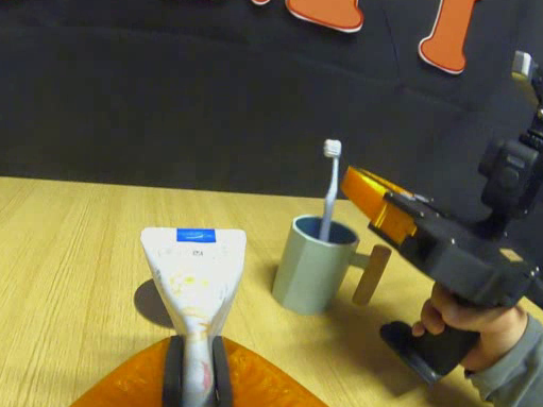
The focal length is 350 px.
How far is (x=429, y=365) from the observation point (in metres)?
0.240

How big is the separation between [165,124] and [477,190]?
810mm

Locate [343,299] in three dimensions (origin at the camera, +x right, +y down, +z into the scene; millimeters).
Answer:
(103, 145, 441)

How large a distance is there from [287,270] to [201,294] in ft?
0.822

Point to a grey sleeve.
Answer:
(536,401)

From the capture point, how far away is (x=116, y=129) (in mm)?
594

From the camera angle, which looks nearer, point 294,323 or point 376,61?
point 294,323

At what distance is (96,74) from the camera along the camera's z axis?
1.707ft

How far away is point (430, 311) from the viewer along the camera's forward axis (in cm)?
24.2

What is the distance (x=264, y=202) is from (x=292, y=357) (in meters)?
0.448

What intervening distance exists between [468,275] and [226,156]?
1.935 feet

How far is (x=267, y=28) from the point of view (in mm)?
580

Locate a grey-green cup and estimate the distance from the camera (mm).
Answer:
(307,278), 369 mm

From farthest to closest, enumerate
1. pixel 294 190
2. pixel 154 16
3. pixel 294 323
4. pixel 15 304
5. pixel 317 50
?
pixel 294 190
pixel 317 50
pixel 154 16
pixel 294 323
pixel 15 304

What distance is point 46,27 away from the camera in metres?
0.430

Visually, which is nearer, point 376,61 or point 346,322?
point 346,322

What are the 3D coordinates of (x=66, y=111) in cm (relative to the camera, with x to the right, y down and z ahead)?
(-38.0, -20.3, 53.5)

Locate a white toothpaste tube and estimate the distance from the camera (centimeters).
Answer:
[196,273], 14.6 centimeters

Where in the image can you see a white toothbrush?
(329, 188)

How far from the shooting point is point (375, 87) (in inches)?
28.26

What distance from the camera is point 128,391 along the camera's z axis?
90 millimetres
